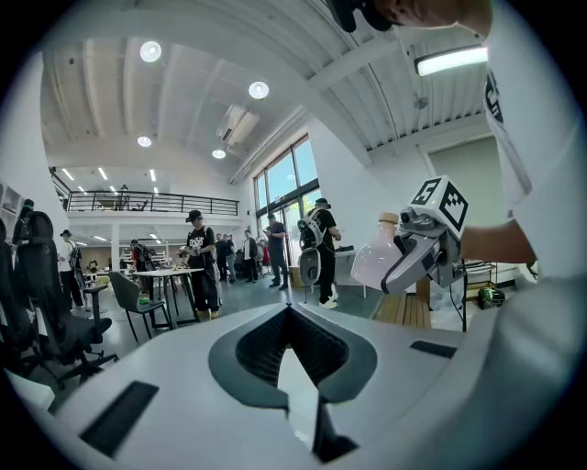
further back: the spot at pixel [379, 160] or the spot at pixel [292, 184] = The spot at pixel [292, 184]
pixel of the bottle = [376, 257]
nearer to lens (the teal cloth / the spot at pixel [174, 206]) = No teal cloth in view
